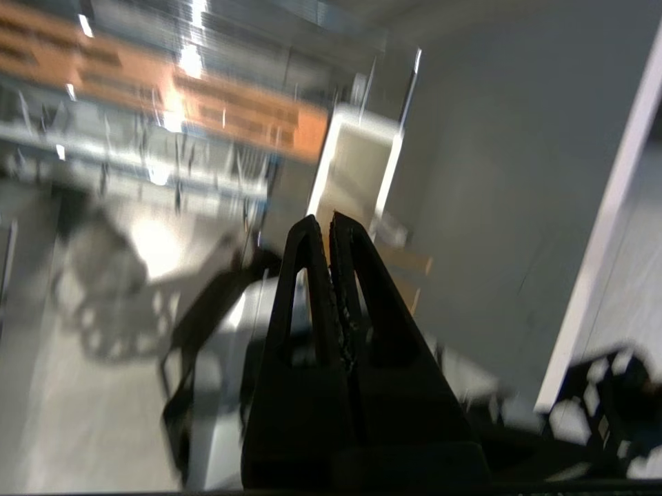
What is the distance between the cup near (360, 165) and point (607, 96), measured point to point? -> 214 millimeters
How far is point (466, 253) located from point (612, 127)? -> 141 millimeters
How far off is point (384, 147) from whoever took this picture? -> 450 millimeters
